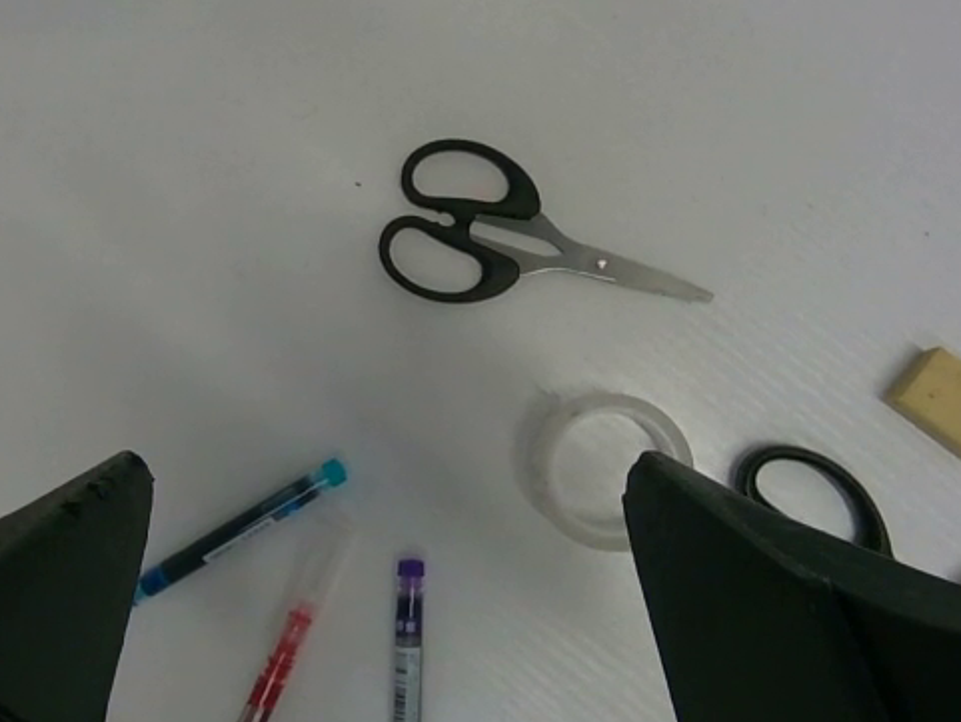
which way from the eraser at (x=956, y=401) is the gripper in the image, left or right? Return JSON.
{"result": "left"}
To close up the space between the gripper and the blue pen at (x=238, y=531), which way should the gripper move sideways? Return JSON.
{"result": "left"}
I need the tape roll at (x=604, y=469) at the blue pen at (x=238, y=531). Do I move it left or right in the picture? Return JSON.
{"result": "left"}
